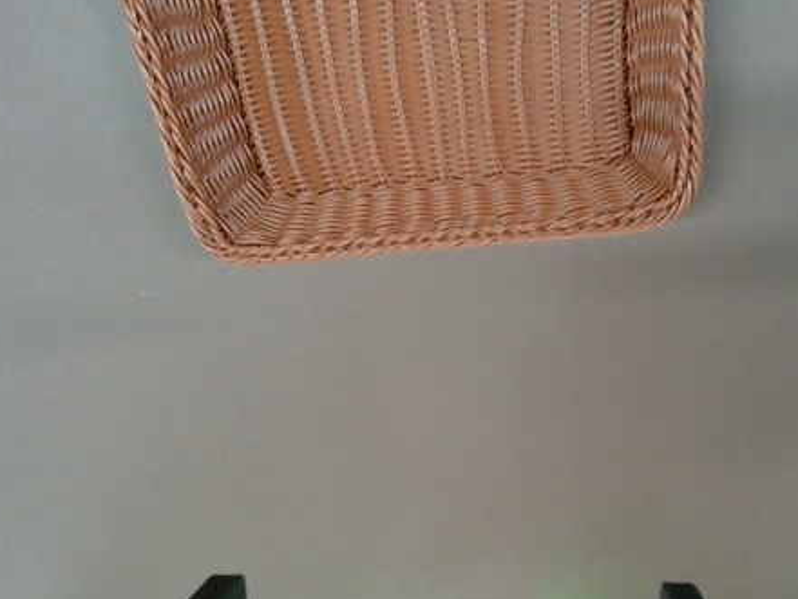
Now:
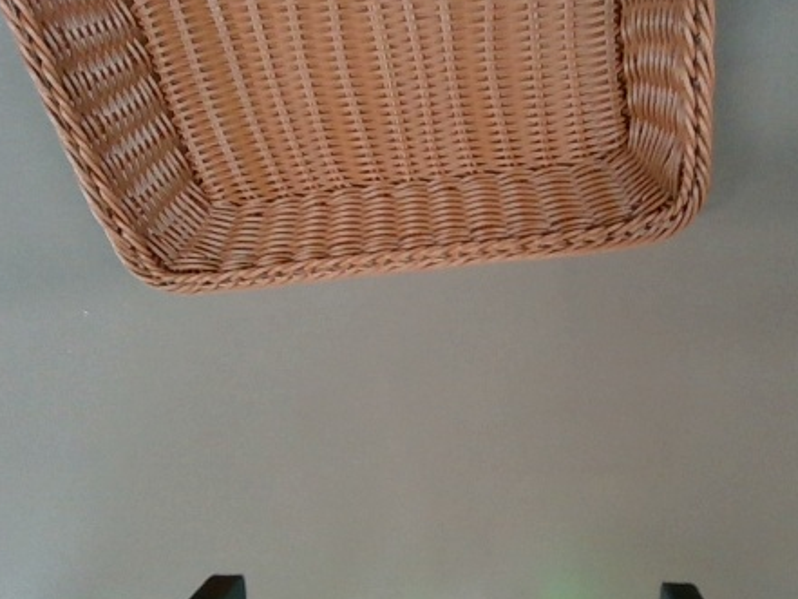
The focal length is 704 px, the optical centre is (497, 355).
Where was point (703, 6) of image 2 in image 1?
[695, 30]
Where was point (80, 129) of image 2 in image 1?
[175, 116]
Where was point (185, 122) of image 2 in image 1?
[255, 121]
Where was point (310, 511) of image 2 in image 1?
[329, 495]
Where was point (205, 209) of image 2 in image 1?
[265, 197]
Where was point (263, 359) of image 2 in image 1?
[300, 341]
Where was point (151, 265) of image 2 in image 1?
[218, 237]
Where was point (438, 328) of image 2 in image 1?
[460, 315]
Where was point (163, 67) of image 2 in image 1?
[243, 74]
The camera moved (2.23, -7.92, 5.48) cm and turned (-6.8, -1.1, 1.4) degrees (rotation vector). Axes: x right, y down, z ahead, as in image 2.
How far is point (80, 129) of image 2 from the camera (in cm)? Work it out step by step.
Same point in image 1: (175, 116)
Lens distortion: small
With the camera's turn undone = (175, 116) rotated by (6.8, 1.1, -1.4) degrees = (169, 29)
Shift in y = 29 - 129 = -100 px
Pixels from centre = 29 - 355 = -326 px
Depth = (focal length * move down - pixels from centre * move ahead) / shift = (704 * (-7.92) - (-326) * 5.48) / (-100) = (-5575.68 - (-1786.48)) / (-100) = -3789.2 / (-100) = 37.9 cm
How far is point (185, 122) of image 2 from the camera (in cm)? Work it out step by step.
Same point in image 1: (255, 121)
Lens distortion: small
With the camera's turn undone = (255, 121) rotated by (6.8, 1.1, -1.4) degrees = (252, 32)
Shift in y = 32 - 122 = -90 px
Pixels from centre = 32 - 355 = -323 px
Depth = (focal length * move down - pixels from centre * move ahead) / shift = (704 * (-7.92) - (-323) * 5.48) / (-90) = (-5575.68 - (-1770.04)) / (-90) = -3805.64 / (-90) = 42.3 cm
